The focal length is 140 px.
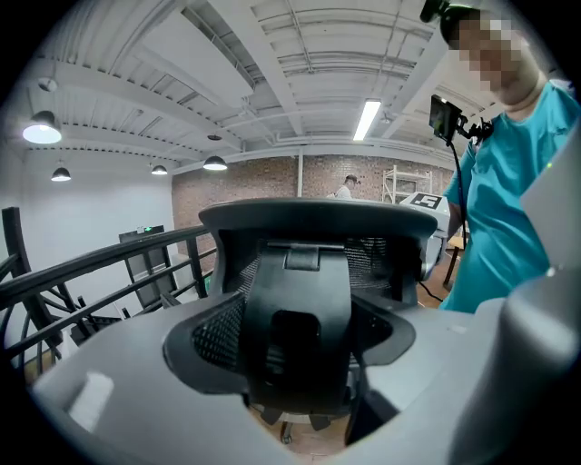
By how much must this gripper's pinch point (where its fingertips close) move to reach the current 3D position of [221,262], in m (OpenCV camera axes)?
(-0.087, -0.010, 0.024)

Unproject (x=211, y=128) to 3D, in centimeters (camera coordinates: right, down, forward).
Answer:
(-189.1, -214.6, 244.7)

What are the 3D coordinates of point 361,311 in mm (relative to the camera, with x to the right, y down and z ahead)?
(46, 62, 80)

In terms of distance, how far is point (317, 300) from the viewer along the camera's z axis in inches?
3.55

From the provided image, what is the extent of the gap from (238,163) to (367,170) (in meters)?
3.34

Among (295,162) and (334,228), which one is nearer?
(334,228)

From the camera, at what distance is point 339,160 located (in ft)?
10.35

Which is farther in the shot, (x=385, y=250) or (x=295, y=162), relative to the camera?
(x=295, y=162)

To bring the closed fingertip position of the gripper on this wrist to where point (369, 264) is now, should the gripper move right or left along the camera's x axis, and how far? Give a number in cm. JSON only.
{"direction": "right", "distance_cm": 6.3}

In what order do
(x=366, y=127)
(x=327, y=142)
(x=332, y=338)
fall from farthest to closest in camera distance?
(x=327, y=142) > (x=366, y=127) > (x=332, y=338)

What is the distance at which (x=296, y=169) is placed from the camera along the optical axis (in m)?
3.26

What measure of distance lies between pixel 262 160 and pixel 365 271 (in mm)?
3673

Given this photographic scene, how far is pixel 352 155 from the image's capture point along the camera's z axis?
10.165ft

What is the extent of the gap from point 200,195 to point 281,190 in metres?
2.41

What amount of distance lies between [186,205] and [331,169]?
14.066 ft

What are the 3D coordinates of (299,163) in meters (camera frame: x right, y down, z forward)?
(0.094, -1.490, 3.230)

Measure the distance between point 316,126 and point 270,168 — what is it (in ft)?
5.05

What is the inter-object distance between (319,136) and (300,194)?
1520 mm

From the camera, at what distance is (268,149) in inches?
127.58

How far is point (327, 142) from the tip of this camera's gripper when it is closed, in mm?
3649

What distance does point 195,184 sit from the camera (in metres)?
3.40

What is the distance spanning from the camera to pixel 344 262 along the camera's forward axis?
0.10 m

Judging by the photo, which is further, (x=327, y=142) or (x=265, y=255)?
(x=327, y=142)

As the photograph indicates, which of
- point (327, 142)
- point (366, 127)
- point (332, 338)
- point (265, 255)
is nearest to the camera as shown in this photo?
point (332, 338)

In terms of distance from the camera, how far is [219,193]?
3407 millimetres

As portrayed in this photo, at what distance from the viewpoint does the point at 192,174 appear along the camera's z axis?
3.38 meters

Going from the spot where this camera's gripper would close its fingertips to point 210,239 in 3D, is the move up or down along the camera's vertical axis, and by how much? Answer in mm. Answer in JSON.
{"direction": "down", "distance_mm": 372}
